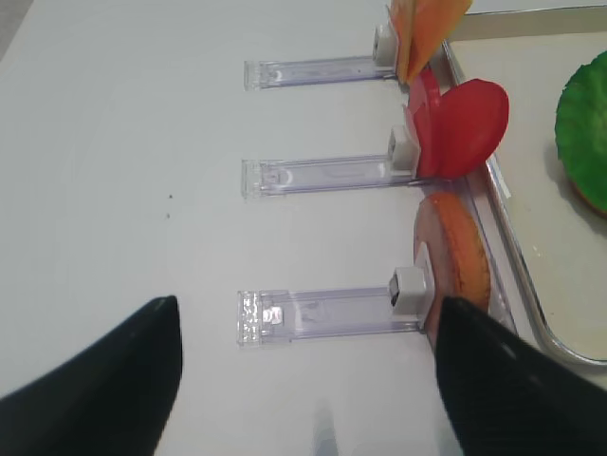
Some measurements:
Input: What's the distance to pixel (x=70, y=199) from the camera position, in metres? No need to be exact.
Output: About 0.39 m.
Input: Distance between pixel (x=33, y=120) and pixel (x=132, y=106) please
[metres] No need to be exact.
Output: About 0.09 m.
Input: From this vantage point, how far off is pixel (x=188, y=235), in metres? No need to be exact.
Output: About 0.35 m.
